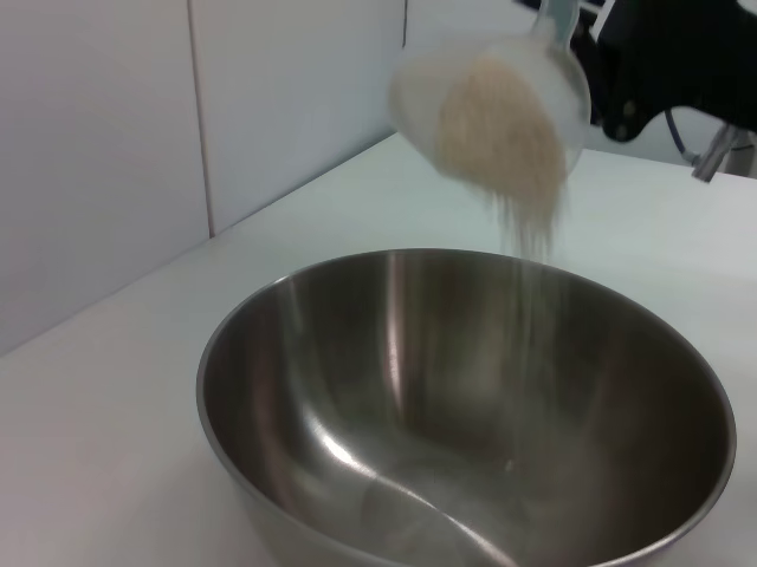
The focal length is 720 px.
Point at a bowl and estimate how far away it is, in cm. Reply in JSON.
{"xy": [461, 402], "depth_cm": 40.9}
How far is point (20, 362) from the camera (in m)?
0.449
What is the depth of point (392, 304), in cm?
40.4
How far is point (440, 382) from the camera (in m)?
0.412
